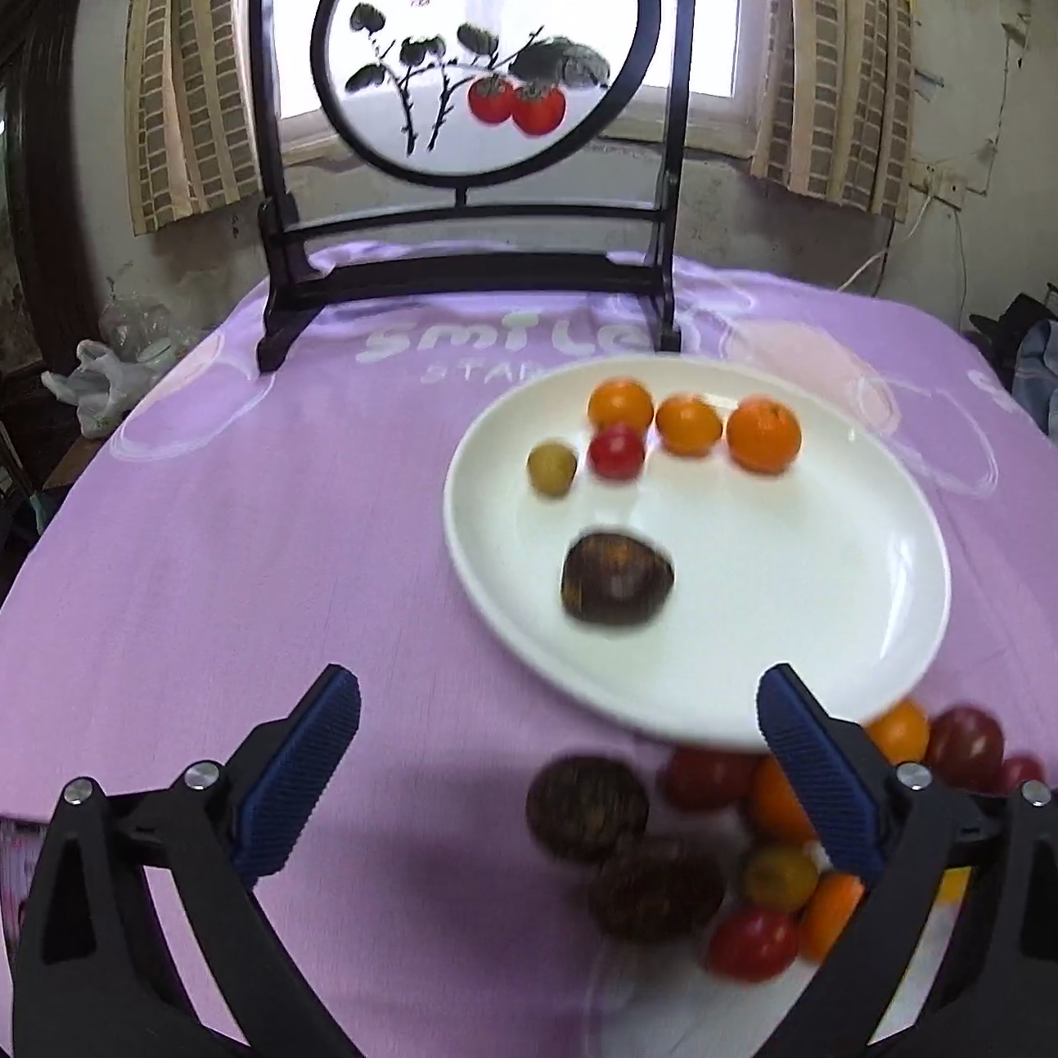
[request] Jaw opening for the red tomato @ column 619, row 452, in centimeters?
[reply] 3.0cm
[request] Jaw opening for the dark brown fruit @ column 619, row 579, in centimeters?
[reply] 4.7cm
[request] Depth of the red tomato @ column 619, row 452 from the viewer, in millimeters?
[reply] 258mm
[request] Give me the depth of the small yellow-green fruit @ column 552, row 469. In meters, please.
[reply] 0.251m
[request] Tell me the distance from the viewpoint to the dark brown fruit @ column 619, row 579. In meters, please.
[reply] 0.197m
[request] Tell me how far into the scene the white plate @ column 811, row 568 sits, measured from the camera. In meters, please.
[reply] 0.233m
